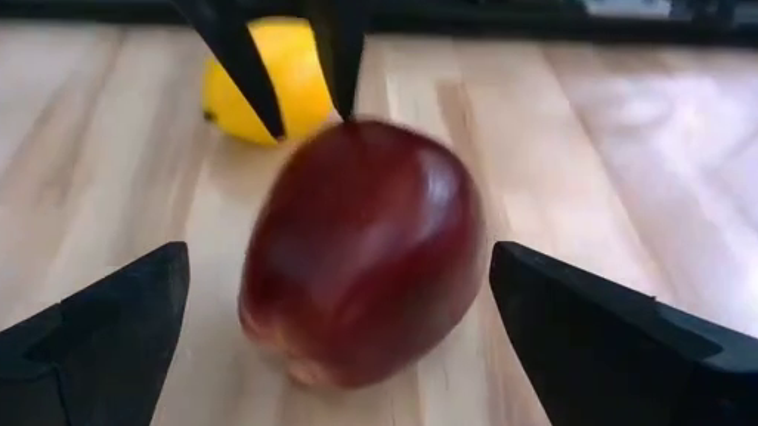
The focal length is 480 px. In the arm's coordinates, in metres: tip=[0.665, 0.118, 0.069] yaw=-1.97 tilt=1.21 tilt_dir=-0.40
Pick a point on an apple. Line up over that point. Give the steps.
Apple: pixel (361, 249)
Going straight down, the gripper lands at: (352, 283)
Offset right in the picture ~ 0.002 m
Offset up in the picture ~ 0.007 m
Picture right, in the arm's axes = (cos(yaw), sin(yaw)) = (cos(-1.97), sin(-1.97)) = (-0.389, -0.921)
Picture up, in the arm's axes = (-sin(yaw), cos(yaw)) = (0.921, -0.389)
Move = offset right * picture right + offset up * picture up = 0.002 * (-0.389, -0.921) + 0.007 * (0.921, -0.389) = (0.006, -0.005) m
Target = tip + move = (0.665, 0.118) + (0.006, -0.005) = (0.671, 0.113) m
Distance to move = sqrt(0.006**2 + (-0.005)**2) = 0.008 m
Lined up before moving (within 0.02 m)? 0.008 < 0.02, so yes
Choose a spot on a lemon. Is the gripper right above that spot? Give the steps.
Lemon: pixel (302, 74)
Going straight down, the gripper lands at: (352, 283)
Offset right in the picture ~ -0.014 m
Offset up in the picture ~ 0.117 m
Picture right, in the arm's axes = (cos(yaw), sin(yaw)) = (cos(-1.97), sin(-1.97)) = (-0.389, -0.921)
Picture up, in the arm's axes = (-sin(yaw), cos(yaw)) = (0.921, -0.389)
Move = offset right * picture right + offset up * picture up = -0.014 * (-0.389, -0.921) + 0.117 * (0.921, -0.389) = (0.113, -0.033) m
Target = tip + move = (0.665, 0.118) + (0.113, -0.033) = (0.778, 0.085) m
Distance to move = sqrt(0.113**2 + (-0.033)**2) = 0.118 m
Lined up (within 0.02 m)? 0.118 >= 0.02, so no
